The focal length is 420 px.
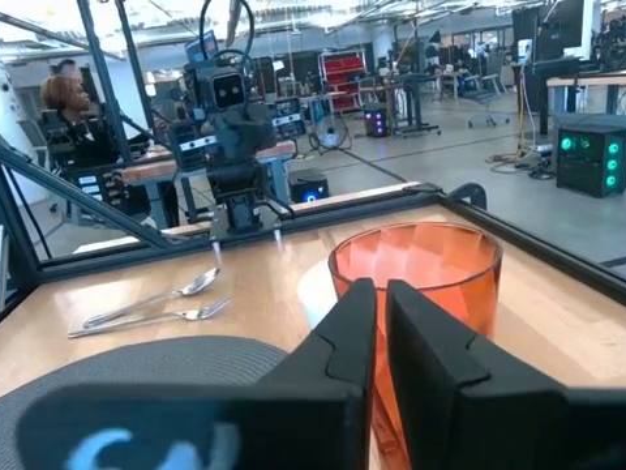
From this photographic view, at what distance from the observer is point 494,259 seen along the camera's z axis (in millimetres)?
201

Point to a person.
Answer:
(63, 106)

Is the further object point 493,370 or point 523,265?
point 523,265

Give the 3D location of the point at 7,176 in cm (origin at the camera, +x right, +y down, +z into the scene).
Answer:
(-52.5, -10.0, 75.3)

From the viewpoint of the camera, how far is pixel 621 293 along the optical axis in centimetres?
43.4

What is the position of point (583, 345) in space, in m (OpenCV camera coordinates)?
(0.253, 0.103, 0.377)

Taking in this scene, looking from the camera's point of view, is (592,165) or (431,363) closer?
(431,363)

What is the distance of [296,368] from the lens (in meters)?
0.062

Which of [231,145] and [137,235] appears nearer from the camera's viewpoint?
[231,145]

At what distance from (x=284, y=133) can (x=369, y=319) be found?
1.883 feet

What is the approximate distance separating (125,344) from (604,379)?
0.521m

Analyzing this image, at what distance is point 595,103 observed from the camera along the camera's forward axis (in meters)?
3.331

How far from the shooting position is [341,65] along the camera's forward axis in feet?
15.292

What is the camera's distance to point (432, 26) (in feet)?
15.029

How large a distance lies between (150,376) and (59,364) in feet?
0.439

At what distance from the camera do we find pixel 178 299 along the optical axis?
0.639 metres

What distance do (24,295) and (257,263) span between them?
0.412 metres

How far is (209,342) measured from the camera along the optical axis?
0.513 meters
